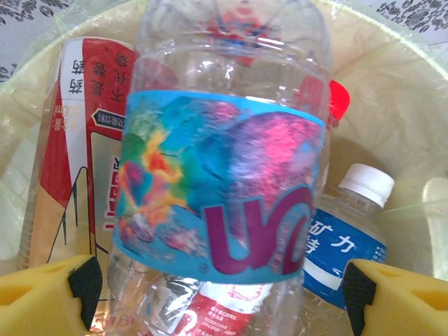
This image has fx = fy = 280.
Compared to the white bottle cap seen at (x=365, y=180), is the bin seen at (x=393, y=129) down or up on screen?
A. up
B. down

A

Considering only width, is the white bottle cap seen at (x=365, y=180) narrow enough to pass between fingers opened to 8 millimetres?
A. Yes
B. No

B

